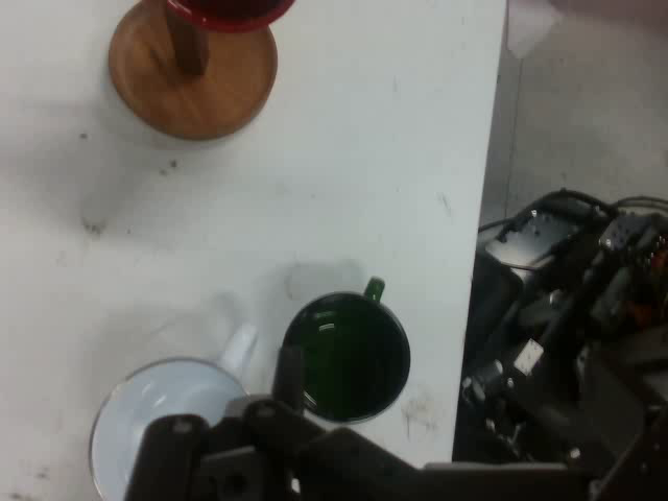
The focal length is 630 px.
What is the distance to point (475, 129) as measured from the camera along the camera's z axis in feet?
1.967

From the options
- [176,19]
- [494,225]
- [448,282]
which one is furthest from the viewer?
[494,225]

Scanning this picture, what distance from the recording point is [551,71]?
1362mm

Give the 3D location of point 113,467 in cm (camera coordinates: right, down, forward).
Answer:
(-15.8, 15.5, 45.5)

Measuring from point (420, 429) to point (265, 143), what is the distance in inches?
11.17

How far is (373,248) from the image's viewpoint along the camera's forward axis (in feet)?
1.828

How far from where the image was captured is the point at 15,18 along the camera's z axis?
0.587m

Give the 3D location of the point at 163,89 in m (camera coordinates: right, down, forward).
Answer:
(-0.153, -0.143, 0.566)

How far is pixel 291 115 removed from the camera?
1.919ft

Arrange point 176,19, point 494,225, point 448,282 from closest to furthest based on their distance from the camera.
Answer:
point 176,19 < point 448,282 < point 494,225

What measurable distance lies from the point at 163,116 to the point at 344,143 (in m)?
0.163

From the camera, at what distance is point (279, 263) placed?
21.46 inches

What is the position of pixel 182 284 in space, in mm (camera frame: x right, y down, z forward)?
(-129, 29, 533)

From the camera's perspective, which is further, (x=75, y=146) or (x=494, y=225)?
(x=494, y=225)

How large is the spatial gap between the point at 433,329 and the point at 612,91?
1054 millimetres

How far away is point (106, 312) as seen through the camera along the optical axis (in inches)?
20.51

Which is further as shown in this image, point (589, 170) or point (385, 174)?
point (589, 170)

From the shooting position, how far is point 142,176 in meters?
0.556

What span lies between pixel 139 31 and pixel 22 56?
0.108 m

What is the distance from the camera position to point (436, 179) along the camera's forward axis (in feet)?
1.909

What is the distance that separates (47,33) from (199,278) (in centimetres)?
27.3

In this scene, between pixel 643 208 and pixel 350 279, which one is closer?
pixel 350 279

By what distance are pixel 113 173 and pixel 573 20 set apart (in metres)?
1.195
